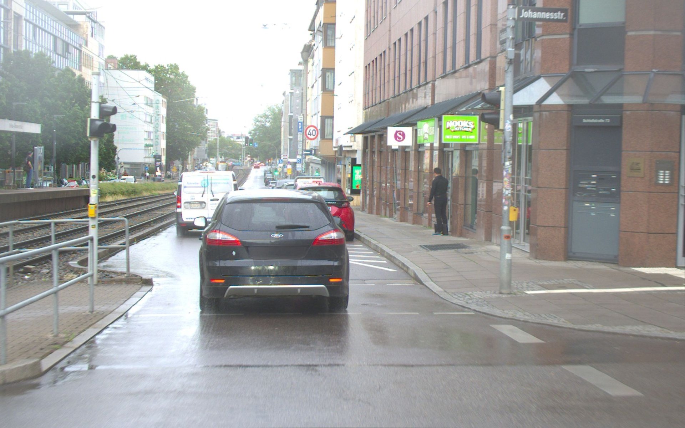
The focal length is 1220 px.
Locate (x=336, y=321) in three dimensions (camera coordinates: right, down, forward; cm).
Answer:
(-4, 125, 1374)

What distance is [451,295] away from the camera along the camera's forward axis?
1681 centimetres

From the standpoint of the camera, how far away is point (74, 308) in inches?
585

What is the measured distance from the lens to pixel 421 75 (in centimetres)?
4063

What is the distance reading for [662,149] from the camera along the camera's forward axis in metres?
19.8

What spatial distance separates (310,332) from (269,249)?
1028 mm

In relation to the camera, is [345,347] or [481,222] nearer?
[345,347]

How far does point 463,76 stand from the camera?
102 feet

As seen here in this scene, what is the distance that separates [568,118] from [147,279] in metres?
7.71

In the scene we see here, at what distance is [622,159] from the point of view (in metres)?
20.5

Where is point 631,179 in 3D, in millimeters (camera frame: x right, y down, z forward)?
(4828, -500, 20244)

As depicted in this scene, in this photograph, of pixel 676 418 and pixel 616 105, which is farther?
pixel 616 105

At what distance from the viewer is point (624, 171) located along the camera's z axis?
67.0ft

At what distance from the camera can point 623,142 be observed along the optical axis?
20517 millimetres

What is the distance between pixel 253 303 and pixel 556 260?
855 centimetres

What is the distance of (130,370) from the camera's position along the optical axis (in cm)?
1007

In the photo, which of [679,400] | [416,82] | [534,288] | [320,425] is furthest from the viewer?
[416,82]

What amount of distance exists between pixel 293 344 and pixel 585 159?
34.6 feet

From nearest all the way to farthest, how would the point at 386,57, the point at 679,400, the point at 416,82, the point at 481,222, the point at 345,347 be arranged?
the point at 679,400
the point at 345,347
the point at 481,222
the point at 416,82
the point at 386,57

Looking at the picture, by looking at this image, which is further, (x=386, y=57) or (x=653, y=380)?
(x=386, y=57)

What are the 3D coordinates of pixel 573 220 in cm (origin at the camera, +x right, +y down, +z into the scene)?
(401, 18, 2096)

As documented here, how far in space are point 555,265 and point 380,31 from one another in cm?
3755

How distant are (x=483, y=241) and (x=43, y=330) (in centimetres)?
1417
